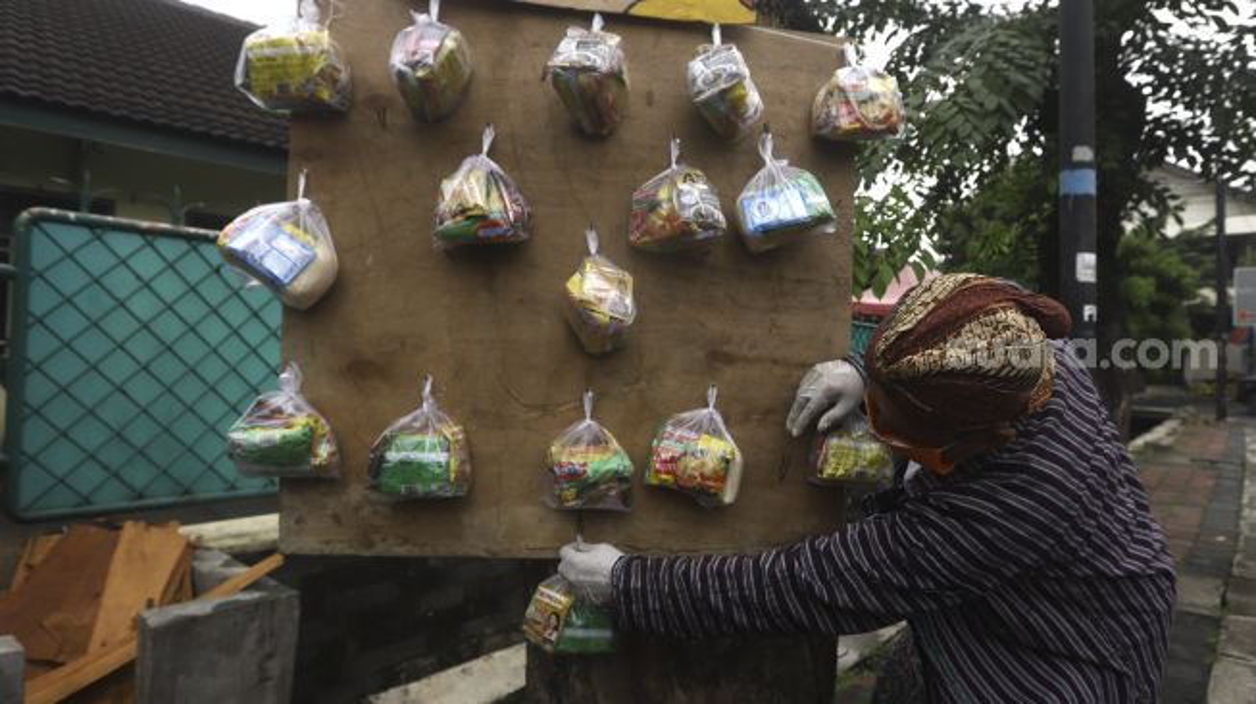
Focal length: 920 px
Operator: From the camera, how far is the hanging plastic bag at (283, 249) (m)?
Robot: About 1.192 m
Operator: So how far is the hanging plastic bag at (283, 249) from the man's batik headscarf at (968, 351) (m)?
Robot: About 0.861 m
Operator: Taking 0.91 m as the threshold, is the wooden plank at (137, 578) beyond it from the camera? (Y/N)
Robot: Y
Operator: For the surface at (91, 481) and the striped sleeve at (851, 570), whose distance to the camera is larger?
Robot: The surface at (91, 481)
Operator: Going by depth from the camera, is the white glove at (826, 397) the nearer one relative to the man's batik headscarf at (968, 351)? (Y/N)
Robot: N
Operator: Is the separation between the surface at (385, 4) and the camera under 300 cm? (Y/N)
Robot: Y
